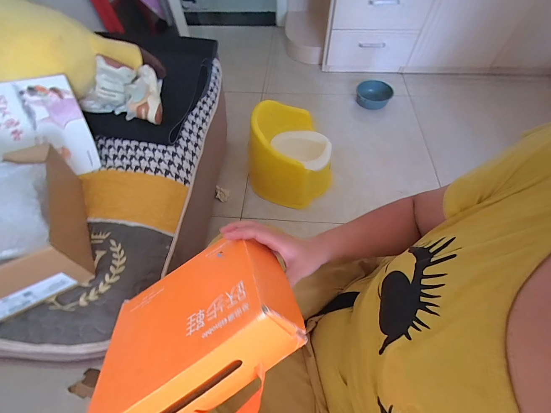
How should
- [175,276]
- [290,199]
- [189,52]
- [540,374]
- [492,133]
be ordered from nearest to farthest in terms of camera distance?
[540,374] < [175,276] < [189,52] < [290,199] < [492,133]

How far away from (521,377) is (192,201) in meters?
0.927

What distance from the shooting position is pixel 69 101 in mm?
544

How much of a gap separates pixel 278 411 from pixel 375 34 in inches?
65.04

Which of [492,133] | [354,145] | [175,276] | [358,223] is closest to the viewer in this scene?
[175,276]

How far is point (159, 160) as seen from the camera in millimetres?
575

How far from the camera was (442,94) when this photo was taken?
4.494 ft

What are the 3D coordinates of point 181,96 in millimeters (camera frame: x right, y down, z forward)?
(-255, -297, 647)

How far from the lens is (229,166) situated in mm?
1069

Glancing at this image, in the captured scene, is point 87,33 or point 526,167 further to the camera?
point 87,33

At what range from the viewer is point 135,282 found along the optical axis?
416mm

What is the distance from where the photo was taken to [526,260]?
187mm

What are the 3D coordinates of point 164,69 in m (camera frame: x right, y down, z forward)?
(-0.299, -0.370, 0.645)

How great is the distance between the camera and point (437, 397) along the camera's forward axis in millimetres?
196

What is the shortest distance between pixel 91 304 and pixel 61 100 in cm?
46.5

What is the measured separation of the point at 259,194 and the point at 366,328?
707mm

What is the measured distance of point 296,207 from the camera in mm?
947

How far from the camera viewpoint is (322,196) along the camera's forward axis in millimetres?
925

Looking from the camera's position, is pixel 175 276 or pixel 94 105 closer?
pixel 175 276

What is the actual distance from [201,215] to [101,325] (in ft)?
1.956

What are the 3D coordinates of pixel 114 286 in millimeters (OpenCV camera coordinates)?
(-268, 133, 398)

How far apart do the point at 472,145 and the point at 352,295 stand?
161.0cm
